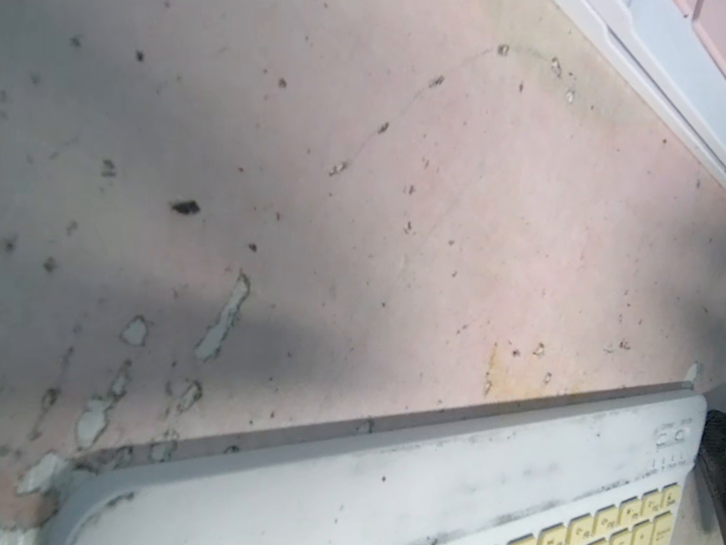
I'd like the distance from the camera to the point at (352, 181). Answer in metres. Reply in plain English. Estimated at 0.113 meters.
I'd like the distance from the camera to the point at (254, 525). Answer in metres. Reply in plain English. Estimated at 0.106 meters.
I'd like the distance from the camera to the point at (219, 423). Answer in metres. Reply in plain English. Estimated at 0.101 meters.
